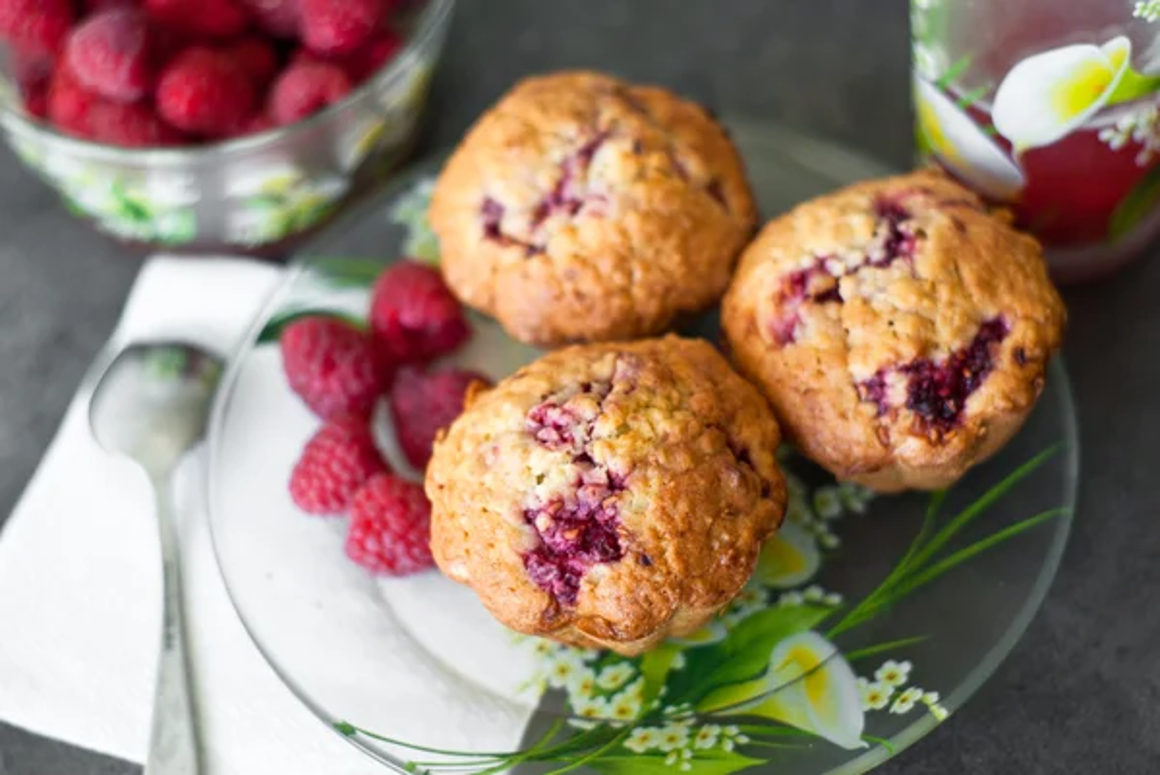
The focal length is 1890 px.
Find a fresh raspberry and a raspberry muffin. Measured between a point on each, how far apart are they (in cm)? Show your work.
Fresh raspberry: at (331, 368), depth ≈ 40.4 cm
Raspberry muffin: at (609, 491), depth ≈ 35.0 cm
Offset in the image plane ≈ 6.3 cm
Depth offset = 40.4 − 35.0 = 5.4 cm
Distance = √(offset in the image plane² + depth offset²) = √(6.3² + 5.4²) = 8.3 cm
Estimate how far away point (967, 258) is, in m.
0.368
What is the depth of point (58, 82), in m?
0.434
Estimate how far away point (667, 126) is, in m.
0.405
